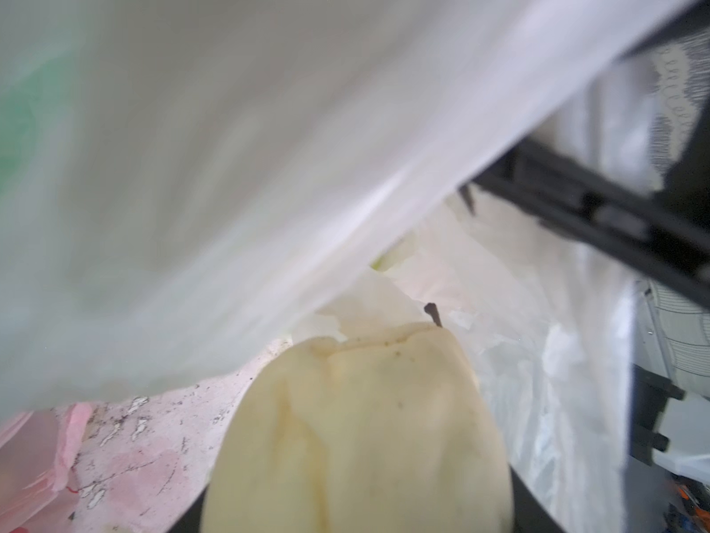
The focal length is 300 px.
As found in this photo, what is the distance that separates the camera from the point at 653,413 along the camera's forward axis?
0.267 meters

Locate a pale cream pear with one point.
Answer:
(358, 428)

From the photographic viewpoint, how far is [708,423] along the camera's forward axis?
0.810 feet

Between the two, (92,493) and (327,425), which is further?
(92,493)

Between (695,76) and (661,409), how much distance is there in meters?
0.415

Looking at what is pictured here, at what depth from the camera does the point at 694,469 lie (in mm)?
240

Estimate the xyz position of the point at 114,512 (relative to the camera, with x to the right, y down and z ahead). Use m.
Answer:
(-0.203, 0.194, 0.263)

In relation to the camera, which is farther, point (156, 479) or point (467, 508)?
point (156, 479)

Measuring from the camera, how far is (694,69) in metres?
0.377

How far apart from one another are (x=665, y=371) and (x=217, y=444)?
766 mm

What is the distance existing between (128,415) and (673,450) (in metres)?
0.467

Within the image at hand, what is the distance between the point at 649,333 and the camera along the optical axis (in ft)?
1.750

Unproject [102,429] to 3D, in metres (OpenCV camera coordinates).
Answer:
(-0.211, 0.128, 0.260)

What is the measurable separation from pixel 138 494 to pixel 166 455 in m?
0.034

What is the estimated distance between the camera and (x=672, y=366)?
1.795ft

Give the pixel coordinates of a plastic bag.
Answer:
[174, 184]

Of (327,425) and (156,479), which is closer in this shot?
(327,425)

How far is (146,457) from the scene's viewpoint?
27.1 centimetres

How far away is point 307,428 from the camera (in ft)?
0.205
